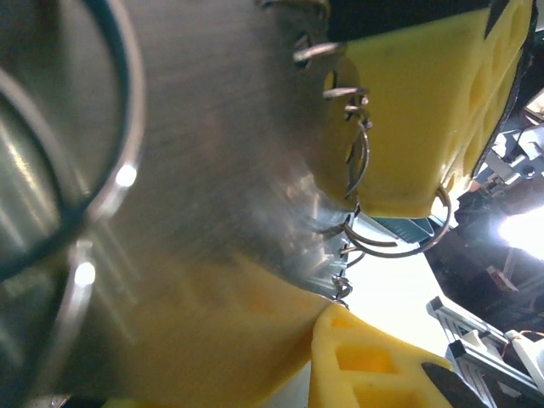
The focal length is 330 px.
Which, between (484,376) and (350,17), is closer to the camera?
(350,17)

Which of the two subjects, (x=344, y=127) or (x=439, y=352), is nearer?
(x=344, y=127)

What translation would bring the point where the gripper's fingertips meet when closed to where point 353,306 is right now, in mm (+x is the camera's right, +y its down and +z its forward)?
(135, 138, 461)

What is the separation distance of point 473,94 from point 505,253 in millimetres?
3721

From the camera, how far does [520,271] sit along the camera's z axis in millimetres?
2938

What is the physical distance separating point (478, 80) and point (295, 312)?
0.215 ft

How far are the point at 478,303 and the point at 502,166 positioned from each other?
2584 millimetres

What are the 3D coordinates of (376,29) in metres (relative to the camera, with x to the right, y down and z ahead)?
(0.022, -0.037, 0.070)

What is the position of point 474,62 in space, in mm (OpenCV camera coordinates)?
(39, -27, 63)

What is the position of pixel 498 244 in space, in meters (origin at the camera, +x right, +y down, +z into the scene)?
(2.037, 0.367, 2.943)

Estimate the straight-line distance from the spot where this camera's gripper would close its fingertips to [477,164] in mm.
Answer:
73

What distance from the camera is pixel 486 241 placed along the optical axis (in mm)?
2849

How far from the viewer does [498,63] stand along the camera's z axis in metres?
0.079

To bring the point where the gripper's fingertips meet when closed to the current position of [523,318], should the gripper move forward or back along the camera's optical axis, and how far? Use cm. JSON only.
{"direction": "forward", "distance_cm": 258.6}

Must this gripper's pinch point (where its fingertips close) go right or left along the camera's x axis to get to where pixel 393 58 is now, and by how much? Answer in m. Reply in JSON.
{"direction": "right", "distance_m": 0.024}

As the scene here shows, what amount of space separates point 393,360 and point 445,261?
124.39 inches

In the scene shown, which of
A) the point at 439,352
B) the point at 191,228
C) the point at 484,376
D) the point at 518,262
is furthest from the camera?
the point at 518,262

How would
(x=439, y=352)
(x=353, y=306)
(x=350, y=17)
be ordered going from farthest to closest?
(x=439, y=352), (x=353, y=306), (x=350, y=17)

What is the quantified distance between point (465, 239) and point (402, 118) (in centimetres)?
324.3

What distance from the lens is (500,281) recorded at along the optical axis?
2812 millimetres

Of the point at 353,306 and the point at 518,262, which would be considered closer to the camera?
the point at 353,306

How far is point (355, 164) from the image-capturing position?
74 mm

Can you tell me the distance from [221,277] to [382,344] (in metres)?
0.038

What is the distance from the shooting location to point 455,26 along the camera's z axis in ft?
0.203

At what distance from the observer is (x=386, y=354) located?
65mm

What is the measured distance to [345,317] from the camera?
0.079 metres

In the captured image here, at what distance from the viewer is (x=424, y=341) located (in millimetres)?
622
